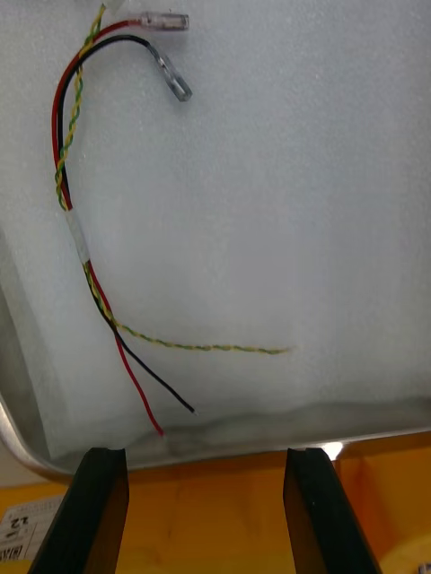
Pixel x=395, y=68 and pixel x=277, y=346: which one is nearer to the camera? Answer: pixel x=395, y=68
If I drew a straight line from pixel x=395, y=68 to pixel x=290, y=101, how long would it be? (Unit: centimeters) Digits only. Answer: 4.1
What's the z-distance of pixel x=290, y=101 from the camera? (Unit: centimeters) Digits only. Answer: 14.0
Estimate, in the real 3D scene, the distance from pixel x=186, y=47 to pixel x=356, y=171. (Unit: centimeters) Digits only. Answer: 8.4
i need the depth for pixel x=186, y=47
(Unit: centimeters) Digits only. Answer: 13.5
